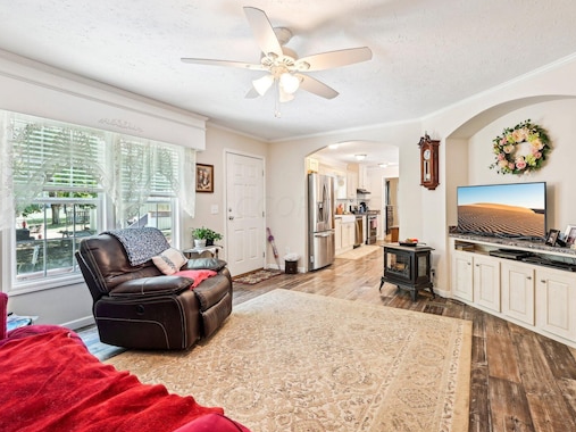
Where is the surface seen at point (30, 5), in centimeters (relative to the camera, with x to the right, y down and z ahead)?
(-155, -128, 183)

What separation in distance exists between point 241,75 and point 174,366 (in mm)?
2513

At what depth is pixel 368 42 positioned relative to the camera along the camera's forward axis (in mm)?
2097

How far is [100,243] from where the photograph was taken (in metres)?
2.65

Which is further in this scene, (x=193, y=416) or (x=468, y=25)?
(x=468, y=25)

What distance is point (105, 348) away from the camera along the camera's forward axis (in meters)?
2.65

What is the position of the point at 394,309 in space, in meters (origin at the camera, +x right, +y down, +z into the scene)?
(1.23, 1.06, 3.25)

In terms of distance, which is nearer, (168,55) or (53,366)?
(53,366)

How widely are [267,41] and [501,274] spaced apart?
314 cm

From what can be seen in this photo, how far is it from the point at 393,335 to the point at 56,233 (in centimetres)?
337

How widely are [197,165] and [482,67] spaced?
3.58 m

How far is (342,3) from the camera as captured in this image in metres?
1.69

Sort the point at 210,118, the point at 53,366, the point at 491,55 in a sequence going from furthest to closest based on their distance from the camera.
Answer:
1. the point at 210,118
2. the point at 491,55
3. the point at 53,366

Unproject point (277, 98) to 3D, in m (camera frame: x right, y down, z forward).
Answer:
(-0.10, -1.35, 3.30)

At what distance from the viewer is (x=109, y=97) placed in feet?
10.1

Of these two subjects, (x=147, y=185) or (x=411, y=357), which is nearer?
(x=411, y=357)

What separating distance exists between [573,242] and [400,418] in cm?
229

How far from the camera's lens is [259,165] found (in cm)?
538

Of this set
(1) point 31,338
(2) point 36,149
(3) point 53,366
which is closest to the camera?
(3) point 53,366

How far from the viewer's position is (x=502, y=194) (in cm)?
305

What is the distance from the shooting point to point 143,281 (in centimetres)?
249

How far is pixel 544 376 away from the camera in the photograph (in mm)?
1964

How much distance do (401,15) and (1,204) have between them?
3346 mm
